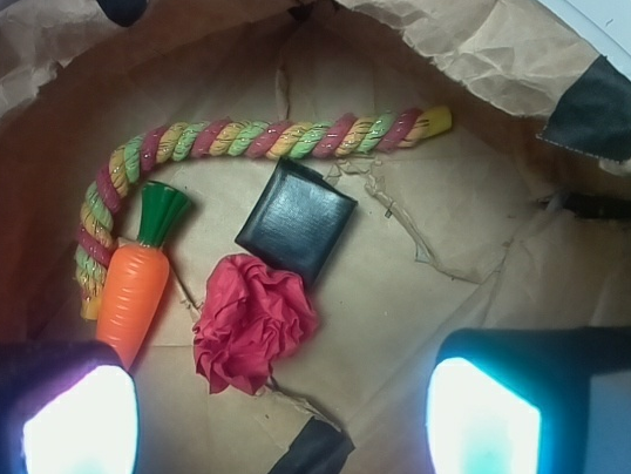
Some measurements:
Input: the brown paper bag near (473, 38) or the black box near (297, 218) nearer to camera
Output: The brown paper bag
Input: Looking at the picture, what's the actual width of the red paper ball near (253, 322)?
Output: Around 45 mm
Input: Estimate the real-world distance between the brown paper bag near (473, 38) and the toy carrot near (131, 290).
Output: Around 171 mm
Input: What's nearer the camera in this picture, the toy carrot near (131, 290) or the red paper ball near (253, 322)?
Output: The red paper ball
